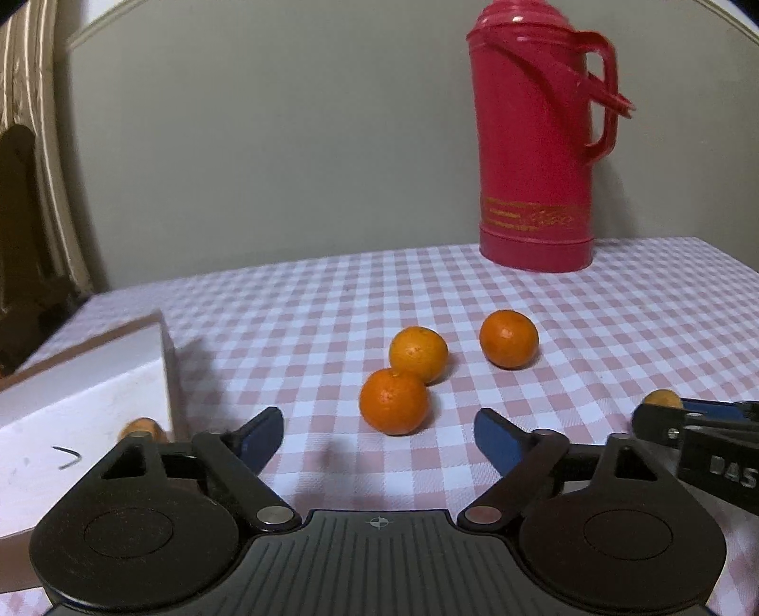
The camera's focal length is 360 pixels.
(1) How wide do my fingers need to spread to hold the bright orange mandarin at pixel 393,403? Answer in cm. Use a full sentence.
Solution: The bright orange mandarin at pixel 393,403 measures 3.8 centimeters across.
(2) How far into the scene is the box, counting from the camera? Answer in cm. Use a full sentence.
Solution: The camera's distance to the box comes out to 27.1 centimeters.
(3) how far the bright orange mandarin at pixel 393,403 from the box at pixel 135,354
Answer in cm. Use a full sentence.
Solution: The Euclidean distance from the bright orange mandarin at pixel 393,403 to the box at pixel 135,354 measures 24.9 centimeters.
